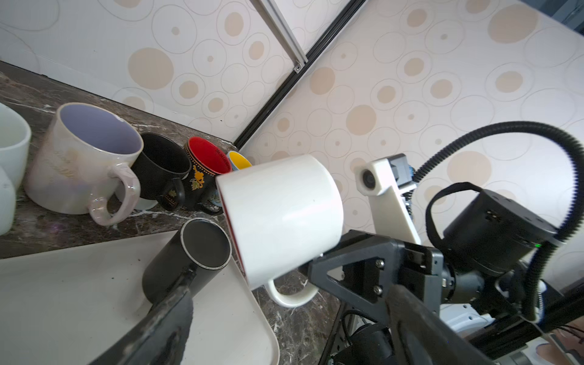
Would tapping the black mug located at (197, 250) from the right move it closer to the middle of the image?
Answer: No.
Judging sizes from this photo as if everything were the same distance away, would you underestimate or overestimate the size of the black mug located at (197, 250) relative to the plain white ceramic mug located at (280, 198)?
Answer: Underestimate.
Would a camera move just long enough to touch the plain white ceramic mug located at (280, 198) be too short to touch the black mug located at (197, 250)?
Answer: Yes.
